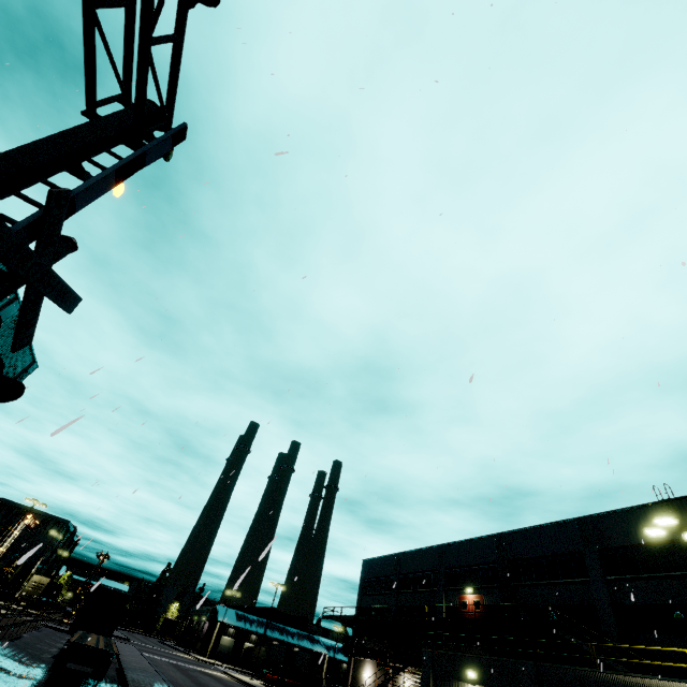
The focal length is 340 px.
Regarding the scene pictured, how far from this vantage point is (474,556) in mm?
33469

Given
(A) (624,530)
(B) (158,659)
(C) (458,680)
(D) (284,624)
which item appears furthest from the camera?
(D) (284,624)

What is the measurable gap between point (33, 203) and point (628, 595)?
33.9 meters

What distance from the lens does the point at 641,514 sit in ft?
77.4

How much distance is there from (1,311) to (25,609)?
5832 centimetres

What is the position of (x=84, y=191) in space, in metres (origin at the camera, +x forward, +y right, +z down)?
(3.76, -2.84, -1.66)

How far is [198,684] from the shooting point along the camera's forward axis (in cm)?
2705

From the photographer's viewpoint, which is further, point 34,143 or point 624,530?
point 624,530

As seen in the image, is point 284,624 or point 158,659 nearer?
point 158,659

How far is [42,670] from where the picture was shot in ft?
56.4

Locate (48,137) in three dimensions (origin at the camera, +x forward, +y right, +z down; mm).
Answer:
(4797, -4115, -2871)

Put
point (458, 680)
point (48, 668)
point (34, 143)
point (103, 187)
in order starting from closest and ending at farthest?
point (103, 187) → point (34, 143) → point (48, 668) → point (458, 680)

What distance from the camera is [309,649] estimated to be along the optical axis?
74.6 metres

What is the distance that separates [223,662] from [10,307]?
3107 inches

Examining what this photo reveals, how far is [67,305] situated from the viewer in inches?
170

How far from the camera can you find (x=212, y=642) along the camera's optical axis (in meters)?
63.2

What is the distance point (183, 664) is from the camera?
131ft

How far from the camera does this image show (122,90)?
20.1 ft

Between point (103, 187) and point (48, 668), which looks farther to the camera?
point (48, 668)

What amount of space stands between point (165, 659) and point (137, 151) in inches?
2235

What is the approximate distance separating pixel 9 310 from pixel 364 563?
160ft

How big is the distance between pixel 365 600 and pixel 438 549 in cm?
1488

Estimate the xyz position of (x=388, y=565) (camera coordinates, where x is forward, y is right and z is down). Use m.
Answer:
(44.09, 5.72, 28.45)
